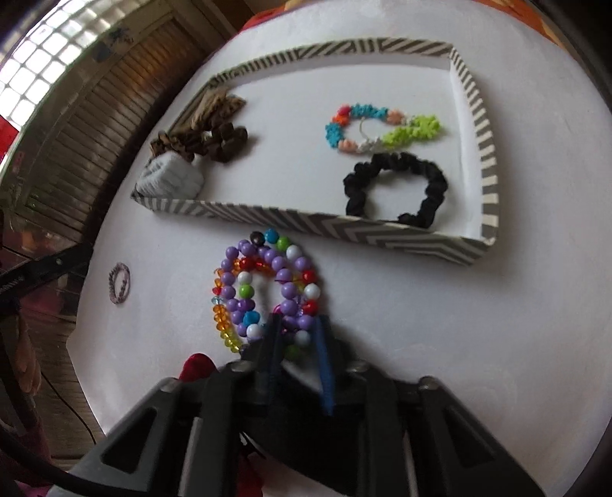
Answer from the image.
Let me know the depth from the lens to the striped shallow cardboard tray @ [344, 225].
115 mm.
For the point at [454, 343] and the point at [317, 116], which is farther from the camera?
The point at [317, 116].
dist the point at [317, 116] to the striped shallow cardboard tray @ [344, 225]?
135 mm.
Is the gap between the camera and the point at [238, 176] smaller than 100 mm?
No.
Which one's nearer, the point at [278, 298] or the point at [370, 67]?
The point at [278, 298].
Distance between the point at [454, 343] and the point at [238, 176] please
208 mm.
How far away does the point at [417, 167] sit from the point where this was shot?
126 mm.
